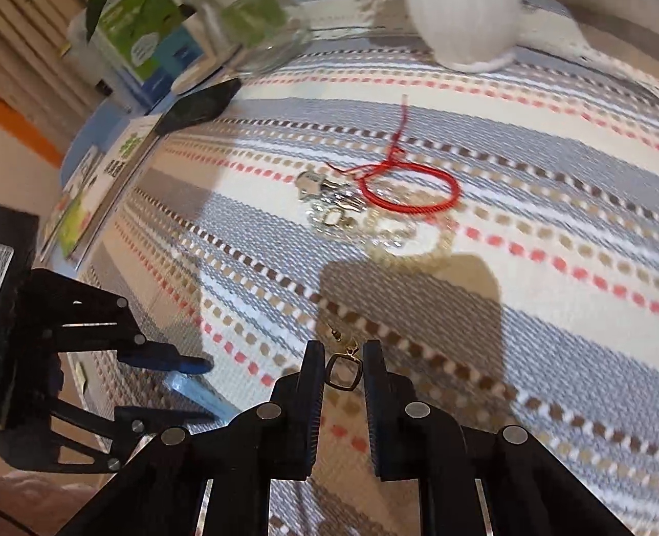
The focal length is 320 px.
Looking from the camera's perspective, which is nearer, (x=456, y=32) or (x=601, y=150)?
(x=601, y=150)

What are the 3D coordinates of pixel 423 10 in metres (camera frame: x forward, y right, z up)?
(0.166, 0.066, 0.189)

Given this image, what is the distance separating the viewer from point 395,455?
0.219 ft

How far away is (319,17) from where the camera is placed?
0.323m

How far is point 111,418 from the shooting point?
21.4cm

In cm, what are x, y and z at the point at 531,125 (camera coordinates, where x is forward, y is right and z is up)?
(16.4, 13.4, 9.6)

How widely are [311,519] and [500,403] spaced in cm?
11.1

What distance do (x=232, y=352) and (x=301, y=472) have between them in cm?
13.1

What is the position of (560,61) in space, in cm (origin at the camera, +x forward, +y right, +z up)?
(17.3, 19.7, 18.0)

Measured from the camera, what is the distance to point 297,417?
0.263 feet

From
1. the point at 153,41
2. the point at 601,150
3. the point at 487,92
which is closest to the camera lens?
the point at 601,150

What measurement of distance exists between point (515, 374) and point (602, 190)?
120 mm

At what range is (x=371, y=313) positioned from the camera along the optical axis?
160 millimetres

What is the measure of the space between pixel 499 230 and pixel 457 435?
11.9 cm

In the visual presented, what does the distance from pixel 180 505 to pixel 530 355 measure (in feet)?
0.470

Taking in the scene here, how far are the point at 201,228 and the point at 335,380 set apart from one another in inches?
6.86

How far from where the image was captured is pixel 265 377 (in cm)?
17.0

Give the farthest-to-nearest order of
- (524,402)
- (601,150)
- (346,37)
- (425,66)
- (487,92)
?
(346,37), (425,66), (487,92), (601,150), (524,402)

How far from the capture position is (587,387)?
0.326ft

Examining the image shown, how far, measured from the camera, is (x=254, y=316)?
191 mm

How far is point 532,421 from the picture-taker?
0.106 m

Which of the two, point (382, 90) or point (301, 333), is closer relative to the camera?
point (301, 333)
